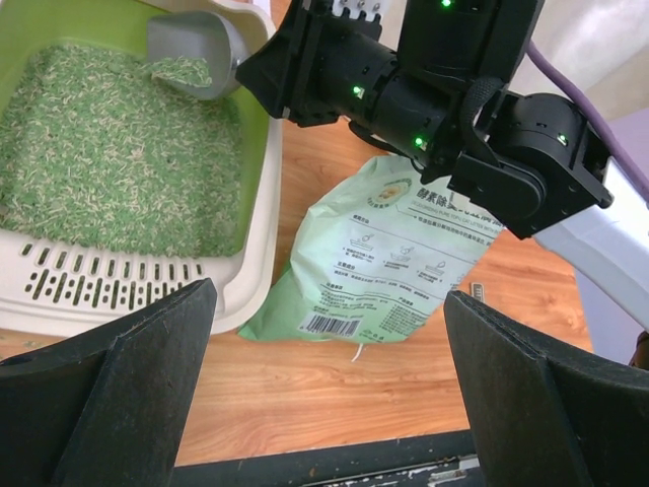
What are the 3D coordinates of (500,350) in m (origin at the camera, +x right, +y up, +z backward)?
(0.043, -0.026, -0.101)

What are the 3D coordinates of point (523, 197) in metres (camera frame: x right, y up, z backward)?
(0.112, 0.029, -0.228)

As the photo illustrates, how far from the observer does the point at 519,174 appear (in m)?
0.225

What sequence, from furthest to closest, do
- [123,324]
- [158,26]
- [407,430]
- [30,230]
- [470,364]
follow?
1. [407,430]
2. [158,26]
3. [30,230]
4. [470,364]
5. [123,324]

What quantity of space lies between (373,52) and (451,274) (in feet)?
0.829

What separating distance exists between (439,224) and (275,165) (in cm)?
18.1

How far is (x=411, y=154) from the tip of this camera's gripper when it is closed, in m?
0.157

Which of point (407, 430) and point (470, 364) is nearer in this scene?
point (470, 364)

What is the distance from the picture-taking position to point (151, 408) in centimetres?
10.1

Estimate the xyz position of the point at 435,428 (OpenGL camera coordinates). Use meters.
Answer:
(0.144, -0.250, -0.541)

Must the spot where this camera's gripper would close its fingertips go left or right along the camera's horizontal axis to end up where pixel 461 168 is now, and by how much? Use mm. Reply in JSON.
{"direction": "right", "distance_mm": 80}

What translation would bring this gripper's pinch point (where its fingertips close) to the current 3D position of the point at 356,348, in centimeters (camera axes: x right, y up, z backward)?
(3.4, -11.4, -37.0)

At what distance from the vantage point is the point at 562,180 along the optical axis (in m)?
0.223

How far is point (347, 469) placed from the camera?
0.472 meters

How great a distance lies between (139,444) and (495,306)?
66.8 cm

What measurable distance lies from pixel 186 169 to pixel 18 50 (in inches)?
7.65

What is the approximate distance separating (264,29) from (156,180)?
19.4 cm

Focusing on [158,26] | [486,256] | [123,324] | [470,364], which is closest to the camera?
[123,324]

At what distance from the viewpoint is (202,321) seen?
0.139 metres

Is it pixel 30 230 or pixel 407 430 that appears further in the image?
pixel 407 430

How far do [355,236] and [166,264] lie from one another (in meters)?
0.181

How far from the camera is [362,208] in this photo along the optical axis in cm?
39.8

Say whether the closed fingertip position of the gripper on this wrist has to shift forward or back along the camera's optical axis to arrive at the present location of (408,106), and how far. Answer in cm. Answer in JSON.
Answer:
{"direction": "forward", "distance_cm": 10.5}

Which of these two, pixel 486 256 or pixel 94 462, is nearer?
pixel 94 462

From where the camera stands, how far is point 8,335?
0.351 metres

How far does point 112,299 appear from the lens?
1.064 feet

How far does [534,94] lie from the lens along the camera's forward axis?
0.257m
